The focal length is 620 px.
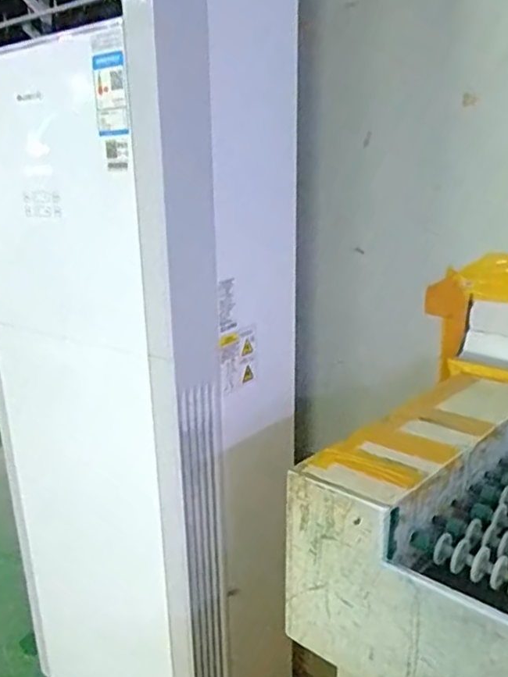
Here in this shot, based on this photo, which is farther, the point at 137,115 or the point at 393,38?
the point at 393,38

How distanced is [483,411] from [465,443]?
0.435ft

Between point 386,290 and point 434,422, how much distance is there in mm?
480

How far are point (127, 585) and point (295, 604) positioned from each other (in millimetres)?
1022

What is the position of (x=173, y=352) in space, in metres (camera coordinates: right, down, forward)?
(-0.143, 0.028, 1.064)

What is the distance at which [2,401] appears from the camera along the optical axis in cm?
157.7

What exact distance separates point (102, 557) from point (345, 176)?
1230 millimetres

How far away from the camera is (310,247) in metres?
1.452

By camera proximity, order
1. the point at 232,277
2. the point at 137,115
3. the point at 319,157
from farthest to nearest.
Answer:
the point at 319,157 → the point at 232,277 → the point at 137,115

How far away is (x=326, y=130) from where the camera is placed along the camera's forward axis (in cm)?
141.8

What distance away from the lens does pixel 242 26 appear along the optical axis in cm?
106.4

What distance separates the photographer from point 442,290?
1.325m

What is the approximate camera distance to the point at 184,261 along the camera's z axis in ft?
3.418

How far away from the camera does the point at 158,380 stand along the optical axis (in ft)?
3.582

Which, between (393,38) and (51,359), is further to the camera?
(51,359)

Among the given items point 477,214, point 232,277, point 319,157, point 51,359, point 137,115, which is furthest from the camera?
point 51,359

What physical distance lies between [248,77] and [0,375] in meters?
0.959

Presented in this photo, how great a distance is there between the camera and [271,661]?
1.488 meters

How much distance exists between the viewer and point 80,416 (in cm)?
165.6

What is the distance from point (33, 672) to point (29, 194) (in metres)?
1.574

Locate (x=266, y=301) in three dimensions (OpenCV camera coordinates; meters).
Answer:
(0.018, -0.069, 1.236)

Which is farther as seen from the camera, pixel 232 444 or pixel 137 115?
pixel 232 444

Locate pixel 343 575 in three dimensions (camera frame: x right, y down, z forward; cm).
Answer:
(11.4, 31.0, 79.5)
